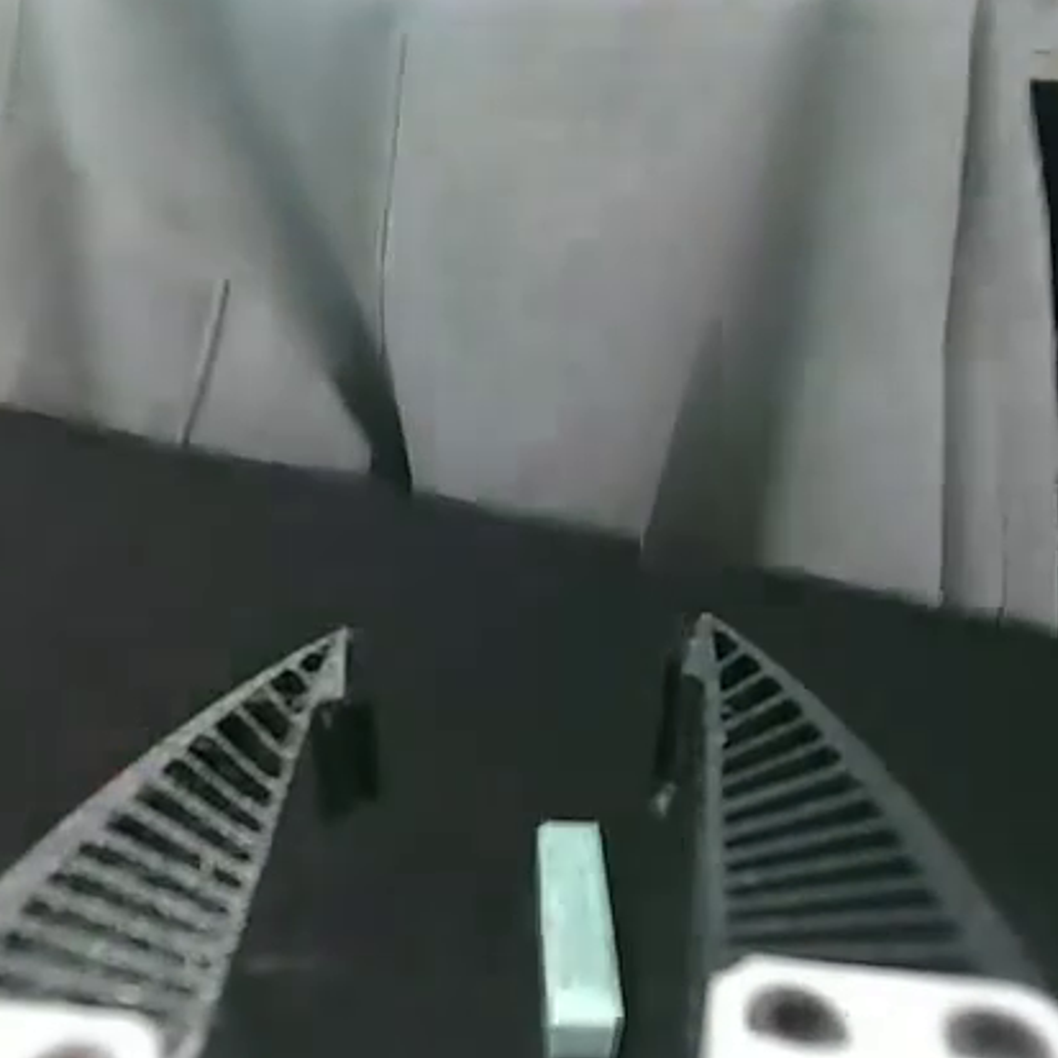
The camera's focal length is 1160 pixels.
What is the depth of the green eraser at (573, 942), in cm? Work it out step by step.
Physical size ≈ 1.9 cm
Edge pixels: (538, 945), (615, 940)
Size in pixels = √((615 - 538)² + (945 - 940)²) = 77 px
Distance = focal length · physical size / size in pixels = 1160 · 1.9 / 77 = 28.6 cm
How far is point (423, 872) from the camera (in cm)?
32.0
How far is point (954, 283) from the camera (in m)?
0.477
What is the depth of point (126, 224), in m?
0.501
